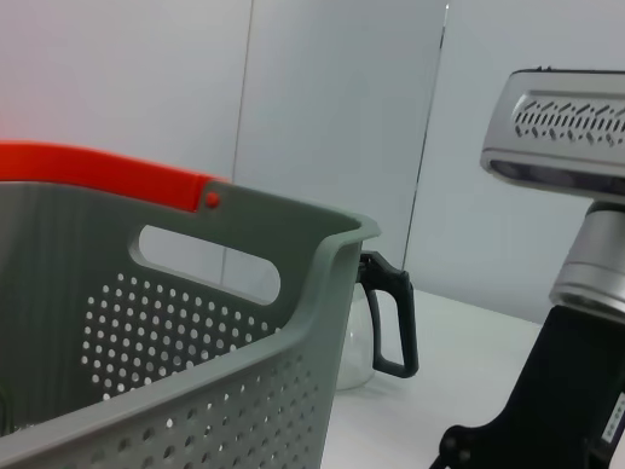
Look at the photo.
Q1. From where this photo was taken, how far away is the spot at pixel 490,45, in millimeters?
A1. 931 mm

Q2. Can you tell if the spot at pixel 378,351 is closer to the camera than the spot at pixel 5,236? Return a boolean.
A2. false

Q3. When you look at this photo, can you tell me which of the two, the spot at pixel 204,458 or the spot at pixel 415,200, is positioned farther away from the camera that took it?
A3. the spot at pixel 415,200

